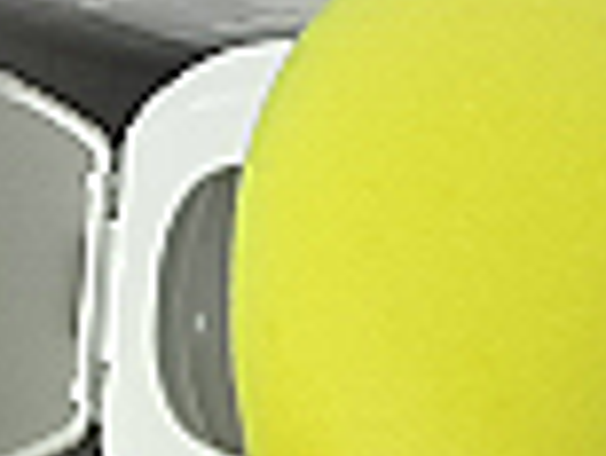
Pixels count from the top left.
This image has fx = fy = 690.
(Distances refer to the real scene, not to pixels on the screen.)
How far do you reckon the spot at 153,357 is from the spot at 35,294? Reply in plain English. Approximately 0.143 meters.
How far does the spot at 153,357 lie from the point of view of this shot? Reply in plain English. Somewhere near 0.572 meters.
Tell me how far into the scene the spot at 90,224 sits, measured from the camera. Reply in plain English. The camera is 0.664 meters from the spot at 90,224.
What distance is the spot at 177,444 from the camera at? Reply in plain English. The spot at 177,444 sits about 0.541 meters away.
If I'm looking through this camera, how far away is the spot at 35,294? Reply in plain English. The camera is 0.642 meters from the spot at 35,294.
